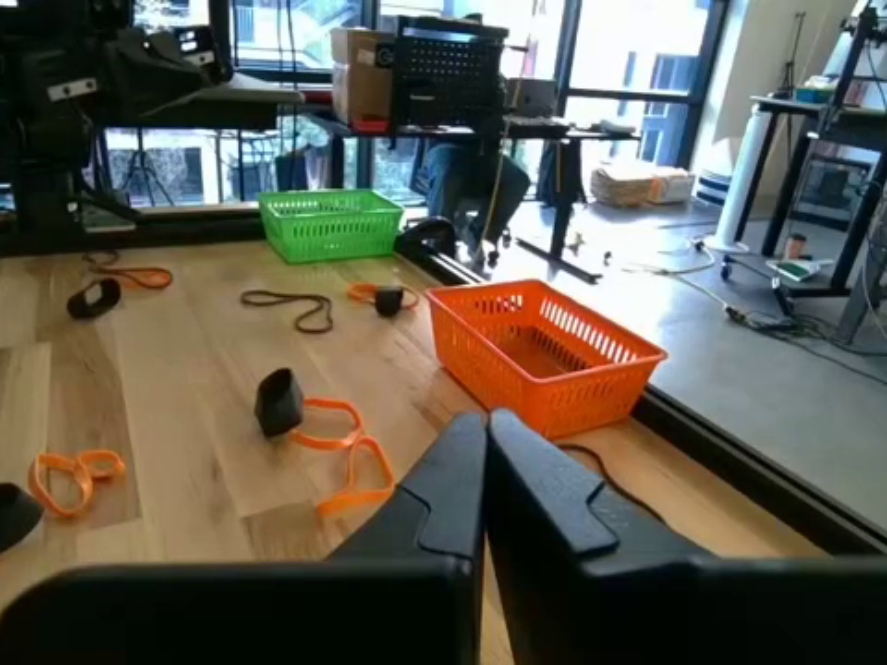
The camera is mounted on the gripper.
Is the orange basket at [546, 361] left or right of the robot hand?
Looks like right.
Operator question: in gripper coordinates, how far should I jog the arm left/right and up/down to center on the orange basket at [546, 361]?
You'd move 8.0 cm right and 13.7 cm down.
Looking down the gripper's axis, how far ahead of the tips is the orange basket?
Around 35.1 cm to go.
